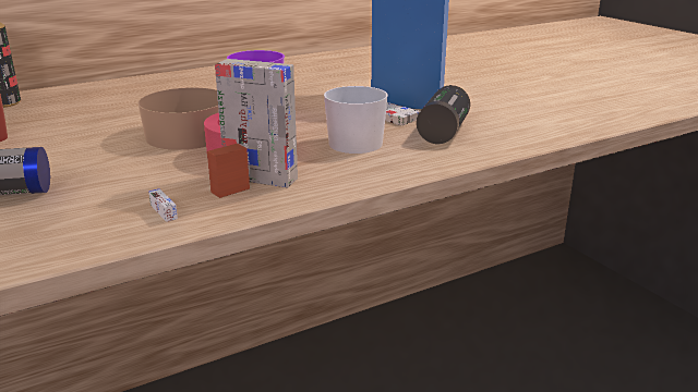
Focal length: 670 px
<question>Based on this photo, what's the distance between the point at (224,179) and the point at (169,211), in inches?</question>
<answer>3.2 inches</answer>
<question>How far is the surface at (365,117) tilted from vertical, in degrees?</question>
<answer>4°</answer>
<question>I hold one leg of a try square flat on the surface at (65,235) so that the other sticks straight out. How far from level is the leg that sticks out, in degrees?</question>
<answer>90°</answer>
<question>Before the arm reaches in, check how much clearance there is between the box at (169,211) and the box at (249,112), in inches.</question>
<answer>3.7 inches</answer>
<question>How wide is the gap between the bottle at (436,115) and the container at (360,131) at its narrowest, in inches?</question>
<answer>1.8 inches</answer>
